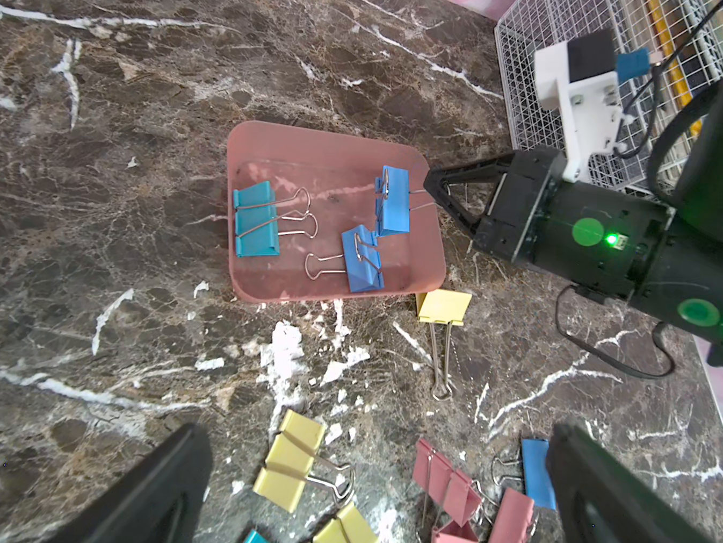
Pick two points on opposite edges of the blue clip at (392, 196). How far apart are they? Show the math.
True size ≈ 5.3 cm
Edge pixels: (392, 167), (392, 234)
Apparent size = 234 - 167 = 67 px
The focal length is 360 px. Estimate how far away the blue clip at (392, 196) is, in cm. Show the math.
Depth = focal length * true size / apparent size = 360 * 5.3 / 67 = 28.5 cm
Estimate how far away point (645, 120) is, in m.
0.340
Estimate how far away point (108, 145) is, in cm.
26.5
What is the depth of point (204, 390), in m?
0.249
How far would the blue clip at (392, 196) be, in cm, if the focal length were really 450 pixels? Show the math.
Depth = focal length * true size / apparent size = 450 * 5.3 / 67 = 35.6 cm
